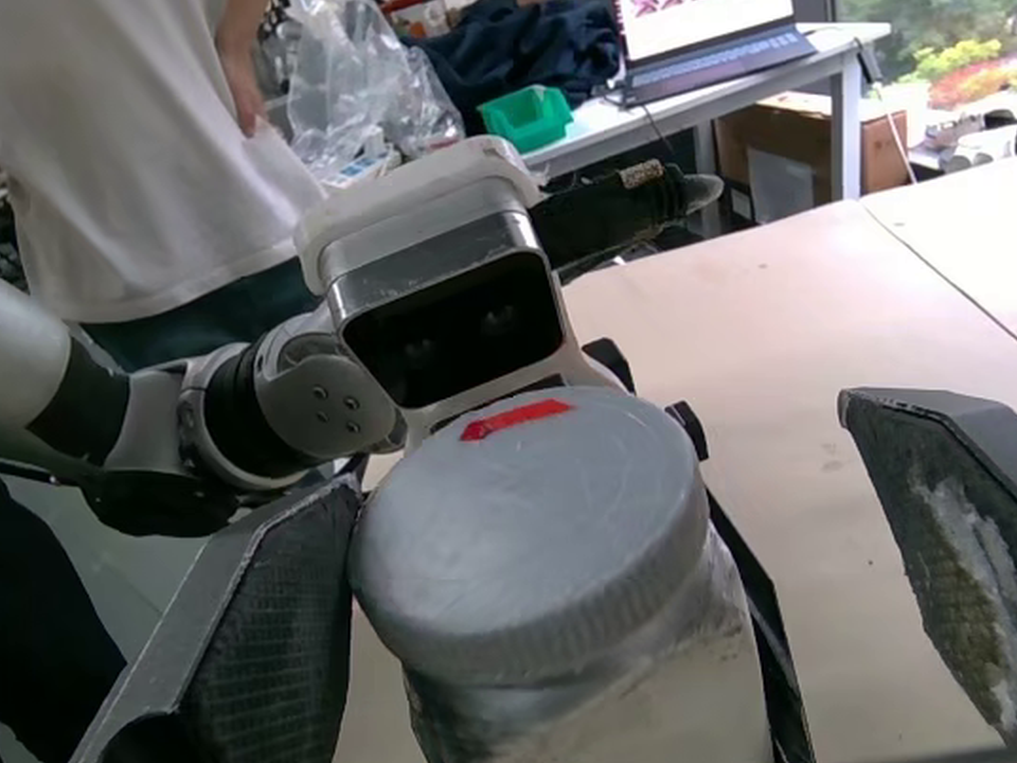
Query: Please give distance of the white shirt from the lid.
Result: 1094 millimeters
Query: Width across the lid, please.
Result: 44 millimeters
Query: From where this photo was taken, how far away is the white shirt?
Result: 948 millimeters
